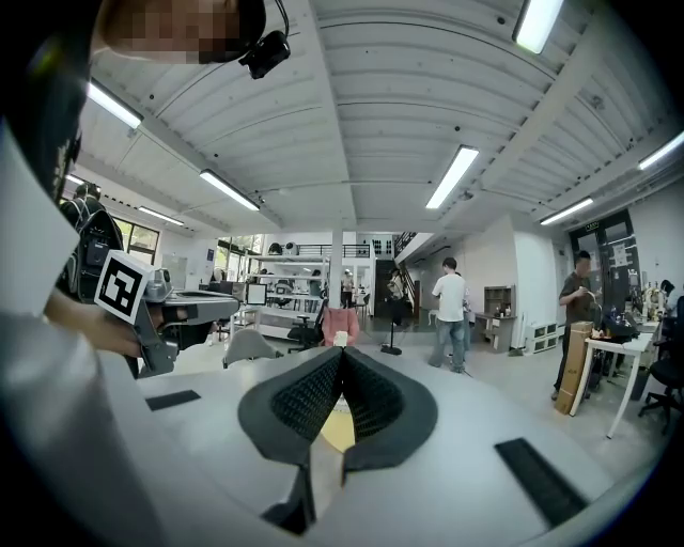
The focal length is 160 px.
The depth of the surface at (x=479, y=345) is 2.75 m.
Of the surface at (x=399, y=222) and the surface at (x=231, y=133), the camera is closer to the surface at (x=231, y=133).
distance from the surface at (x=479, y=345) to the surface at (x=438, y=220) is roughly 2.98 m
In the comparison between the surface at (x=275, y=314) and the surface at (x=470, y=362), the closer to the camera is the surface at (x=470, y=362).
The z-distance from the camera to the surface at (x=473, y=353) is 2.47 m.
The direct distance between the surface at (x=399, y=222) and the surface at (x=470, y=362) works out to 3.20 m.
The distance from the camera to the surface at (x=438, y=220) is 3.45 m.
